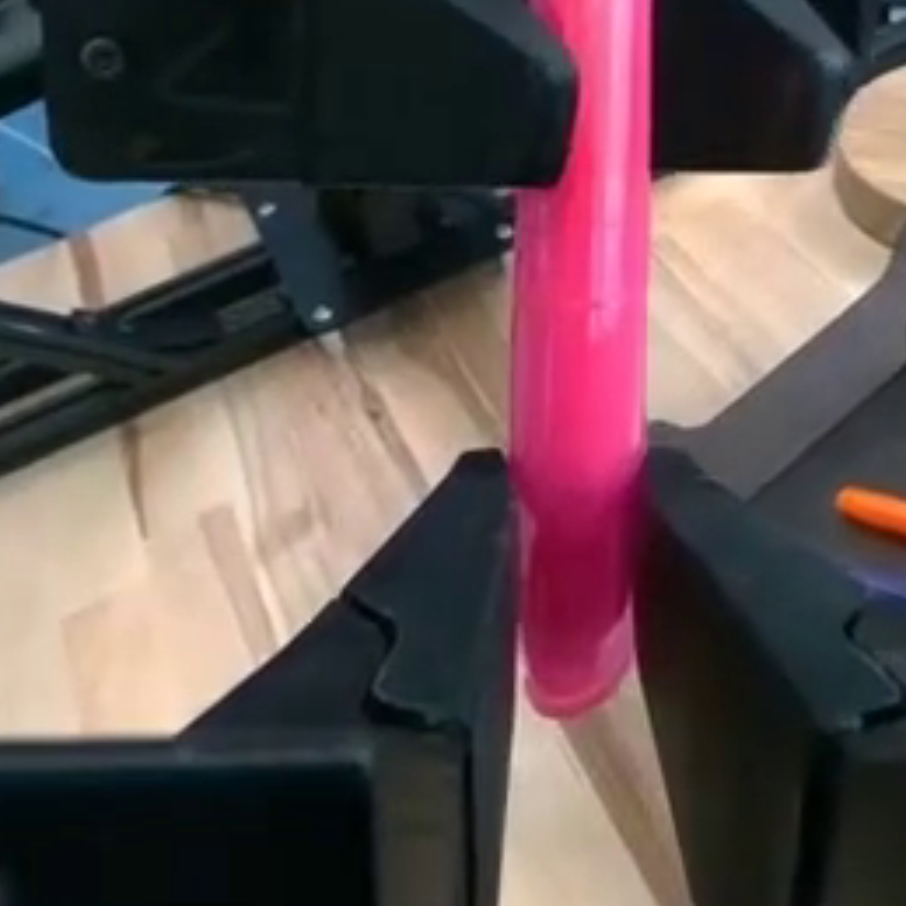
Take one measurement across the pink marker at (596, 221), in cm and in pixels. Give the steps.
Physical size ≈ 1.1 cm
Edge pixels: (517, 220), (647, 223)
Apparent size = √((647 − 517)² + (223 − 220)²) = 130 px
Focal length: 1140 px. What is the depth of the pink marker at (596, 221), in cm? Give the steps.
Distance = focal length × physical size / apparent size = 1140 × 1.1 / 130 = 9.6 cm
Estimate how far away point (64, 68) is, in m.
0.133
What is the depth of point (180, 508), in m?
0.545
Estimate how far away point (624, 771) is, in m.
0.409
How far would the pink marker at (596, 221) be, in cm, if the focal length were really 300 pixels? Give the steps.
Distance = focal length × physical size / apparent size = 300 × 1.1 / 130 = 2.5 cm
